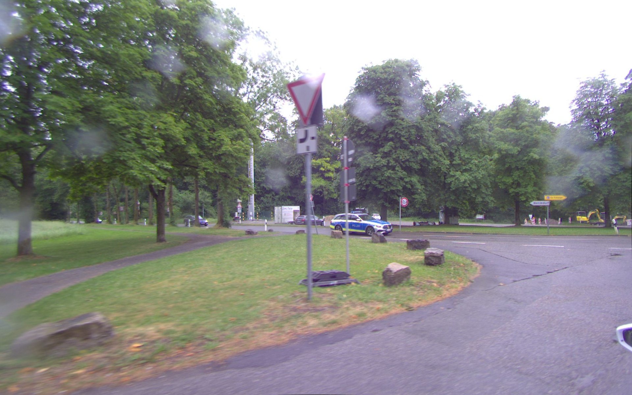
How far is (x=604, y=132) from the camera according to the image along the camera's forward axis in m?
30.3

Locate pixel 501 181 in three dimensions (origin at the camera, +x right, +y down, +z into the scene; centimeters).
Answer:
(1787, -177, 3170)

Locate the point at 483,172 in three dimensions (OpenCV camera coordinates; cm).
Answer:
(1533, -243, 3007)

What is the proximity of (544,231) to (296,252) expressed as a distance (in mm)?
18544

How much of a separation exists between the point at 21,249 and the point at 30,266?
335cm

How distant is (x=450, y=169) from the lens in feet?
103

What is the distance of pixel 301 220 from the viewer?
39.9 m

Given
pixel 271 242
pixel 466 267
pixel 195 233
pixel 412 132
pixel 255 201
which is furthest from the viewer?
pixel 255 201

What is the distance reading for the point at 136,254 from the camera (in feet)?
43.9

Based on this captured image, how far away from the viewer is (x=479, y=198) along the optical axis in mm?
32074

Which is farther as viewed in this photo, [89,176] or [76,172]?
[89,176]

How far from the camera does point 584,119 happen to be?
29.6m

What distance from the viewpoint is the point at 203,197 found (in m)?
60.5

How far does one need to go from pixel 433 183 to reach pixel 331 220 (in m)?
14.2

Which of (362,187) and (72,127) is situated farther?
(362,187)

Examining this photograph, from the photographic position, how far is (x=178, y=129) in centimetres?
1692

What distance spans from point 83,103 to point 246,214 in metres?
52.5

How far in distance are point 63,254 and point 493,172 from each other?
35.2 m

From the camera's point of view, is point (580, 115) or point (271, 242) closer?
point (271, 242)

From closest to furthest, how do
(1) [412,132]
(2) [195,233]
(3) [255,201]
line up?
(2) [195,233] → (1) [412,132] → (3) [255,201]

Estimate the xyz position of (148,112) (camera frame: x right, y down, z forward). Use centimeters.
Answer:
(-848, -418, 1617)

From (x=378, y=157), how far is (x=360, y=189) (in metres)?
4.03

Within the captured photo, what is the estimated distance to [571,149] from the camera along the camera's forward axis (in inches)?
1195
